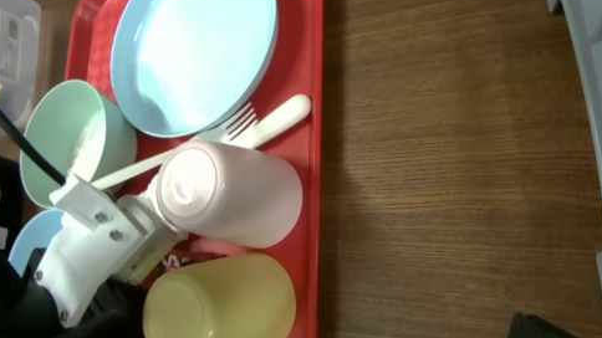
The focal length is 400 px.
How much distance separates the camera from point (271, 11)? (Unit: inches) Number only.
13.0
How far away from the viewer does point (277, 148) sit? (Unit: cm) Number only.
32.3
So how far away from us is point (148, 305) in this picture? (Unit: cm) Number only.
24.0
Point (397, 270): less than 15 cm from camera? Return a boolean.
false
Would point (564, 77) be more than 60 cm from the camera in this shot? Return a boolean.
false
